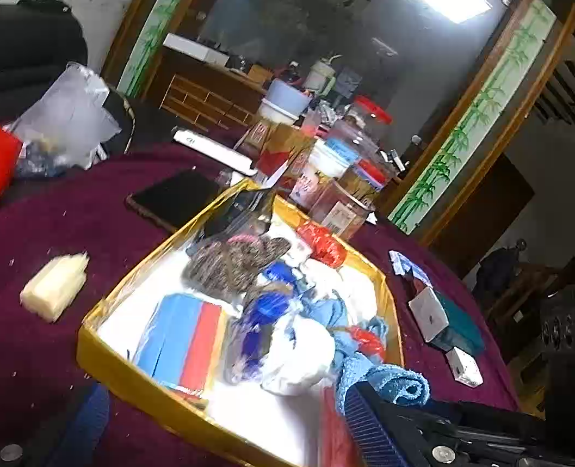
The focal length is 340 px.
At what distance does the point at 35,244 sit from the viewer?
0.628ft

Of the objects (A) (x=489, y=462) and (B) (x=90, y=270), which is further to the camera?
(B) (x=90, y=270)

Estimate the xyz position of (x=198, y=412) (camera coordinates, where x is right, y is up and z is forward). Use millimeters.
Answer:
(-40, -84, 137)

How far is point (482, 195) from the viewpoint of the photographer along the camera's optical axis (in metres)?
4.443

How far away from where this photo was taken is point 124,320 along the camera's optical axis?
0.184 metres

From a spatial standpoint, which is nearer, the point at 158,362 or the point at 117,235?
the point at 158,362

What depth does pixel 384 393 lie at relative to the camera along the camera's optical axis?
0.165 metres

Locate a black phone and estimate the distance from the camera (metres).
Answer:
(172, 199), 0.343 metres

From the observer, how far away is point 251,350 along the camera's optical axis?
20.1 cm

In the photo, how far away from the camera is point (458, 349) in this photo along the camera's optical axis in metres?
0.475

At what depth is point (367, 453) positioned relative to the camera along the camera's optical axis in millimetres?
86

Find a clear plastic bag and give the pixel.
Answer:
[68, 116]

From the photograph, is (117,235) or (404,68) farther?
(404,68)

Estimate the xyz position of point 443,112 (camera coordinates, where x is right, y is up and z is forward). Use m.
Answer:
(0.734, 0.574, 1.362)

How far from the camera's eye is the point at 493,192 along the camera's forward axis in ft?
14.399

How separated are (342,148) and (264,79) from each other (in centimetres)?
92.9

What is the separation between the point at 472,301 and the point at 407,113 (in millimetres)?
909

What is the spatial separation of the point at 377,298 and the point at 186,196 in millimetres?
260

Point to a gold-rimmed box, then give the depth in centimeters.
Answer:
(144, 379), 13.5 centimeters

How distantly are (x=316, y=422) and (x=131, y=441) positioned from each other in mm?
141

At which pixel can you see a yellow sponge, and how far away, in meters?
[55,286], 0.160 meters
